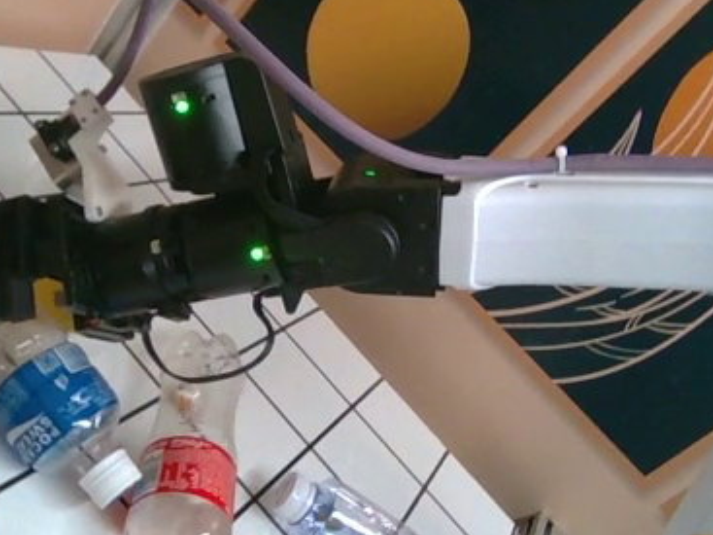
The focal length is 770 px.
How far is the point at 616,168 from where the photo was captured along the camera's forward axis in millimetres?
389

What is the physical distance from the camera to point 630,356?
31.32 inches

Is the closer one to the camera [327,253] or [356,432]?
[327,253]

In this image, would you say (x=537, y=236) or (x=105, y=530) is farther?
(x=105, y=530)

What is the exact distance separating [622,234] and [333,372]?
42.3cm

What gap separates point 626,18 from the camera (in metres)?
0.740

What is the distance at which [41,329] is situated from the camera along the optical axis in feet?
1.527

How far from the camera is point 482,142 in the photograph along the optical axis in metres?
0.807

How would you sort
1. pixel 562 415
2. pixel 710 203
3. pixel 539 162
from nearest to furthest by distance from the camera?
1. pixel 710 203
2. pixel 539 162
3. pixel 562 415

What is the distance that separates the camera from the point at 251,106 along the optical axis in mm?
377

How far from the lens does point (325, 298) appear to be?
89.3 centimetres

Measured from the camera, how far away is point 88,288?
404 mm

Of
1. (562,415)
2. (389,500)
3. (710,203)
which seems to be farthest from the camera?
(562,415)

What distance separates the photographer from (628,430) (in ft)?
2.654

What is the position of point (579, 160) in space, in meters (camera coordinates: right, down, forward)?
(0.111, -0.053, 0.398)

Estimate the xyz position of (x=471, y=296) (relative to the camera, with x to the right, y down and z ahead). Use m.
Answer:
(0.121, 0.032, 0.838)

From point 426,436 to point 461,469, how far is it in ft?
0.160

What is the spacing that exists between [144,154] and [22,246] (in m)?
0.428

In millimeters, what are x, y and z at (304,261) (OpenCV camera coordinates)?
(-26, -3, 377)

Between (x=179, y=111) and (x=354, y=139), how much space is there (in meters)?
0.088

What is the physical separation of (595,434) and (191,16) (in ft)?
2.114

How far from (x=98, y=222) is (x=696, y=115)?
566mm
